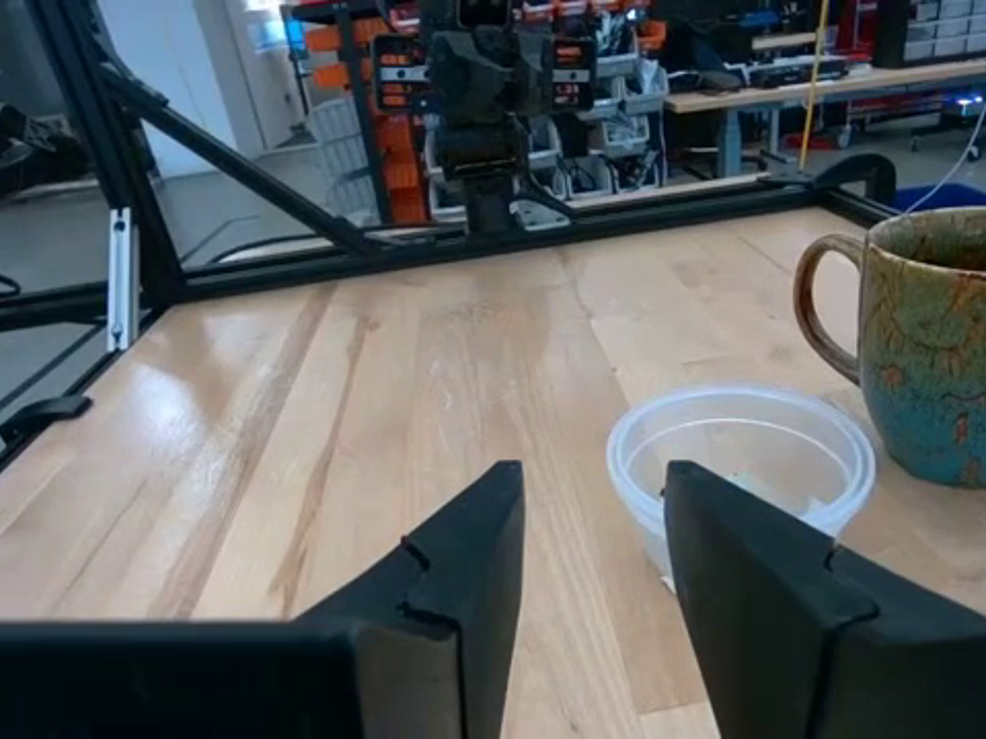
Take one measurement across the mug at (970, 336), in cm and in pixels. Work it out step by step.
Actual size ≈ 13.3 cm
Edge pixels: (970, 208), (970, 485)
Apparent size = 485 − 208 = 277 px
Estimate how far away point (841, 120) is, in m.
4.646
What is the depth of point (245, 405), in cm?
48.3
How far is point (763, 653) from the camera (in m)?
0.071
